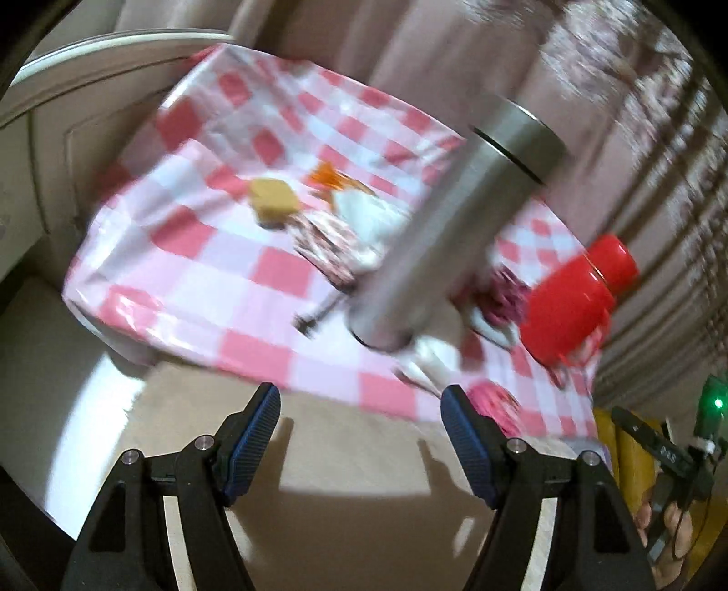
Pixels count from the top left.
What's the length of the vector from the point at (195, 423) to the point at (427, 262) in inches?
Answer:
7.5
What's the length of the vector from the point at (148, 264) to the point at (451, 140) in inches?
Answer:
26.0
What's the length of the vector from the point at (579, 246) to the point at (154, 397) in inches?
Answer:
33.4
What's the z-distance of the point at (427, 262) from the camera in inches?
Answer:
7.2
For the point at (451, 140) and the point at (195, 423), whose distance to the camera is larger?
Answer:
point at (451, 140)
